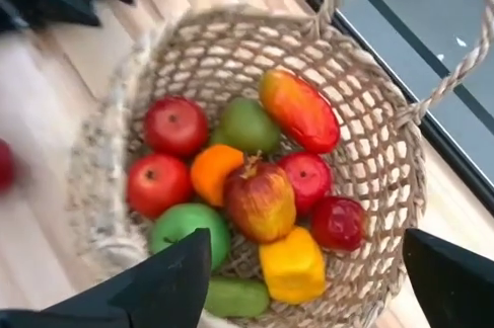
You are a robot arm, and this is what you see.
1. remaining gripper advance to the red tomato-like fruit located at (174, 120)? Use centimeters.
28.4 centimeters
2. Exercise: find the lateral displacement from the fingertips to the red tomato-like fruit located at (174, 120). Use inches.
5.4 inches left
